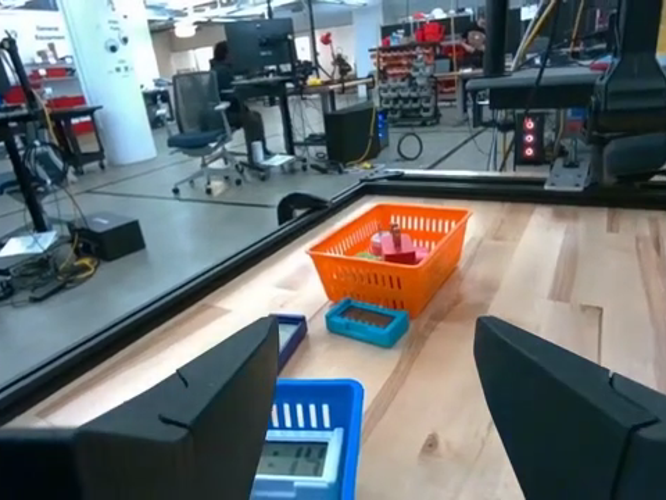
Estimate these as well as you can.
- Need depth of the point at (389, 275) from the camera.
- I'd estimate 0.379 metres.
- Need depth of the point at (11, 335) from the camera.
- I'd estimate 2.228 metres.
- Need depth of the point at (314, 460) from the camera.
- I'd estimate 0.221 metres.
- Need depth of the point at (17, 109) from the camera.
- I'd estimate 2.959 metres.
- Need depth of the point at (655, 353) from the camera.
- I'd estimate 0.316 metres.
